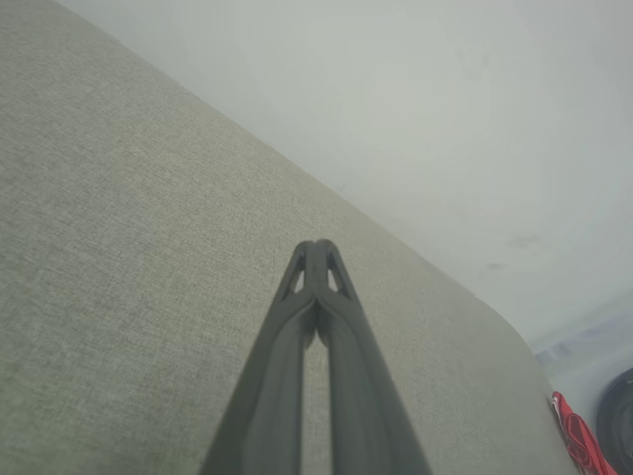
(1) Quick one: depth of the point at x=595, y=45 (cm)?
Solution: 51.8
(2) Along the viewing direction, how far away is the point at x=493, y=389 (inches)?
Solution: 15.0
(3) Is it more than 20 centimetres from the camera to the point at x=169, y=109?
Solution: yes
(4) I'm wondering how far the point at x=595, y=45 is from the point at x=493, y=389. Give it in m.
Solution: 0.608
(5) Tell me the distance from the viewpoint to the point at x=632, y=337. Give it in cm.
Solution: 87.4
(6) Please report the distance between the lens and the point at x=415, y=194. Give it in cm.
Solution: 71.8
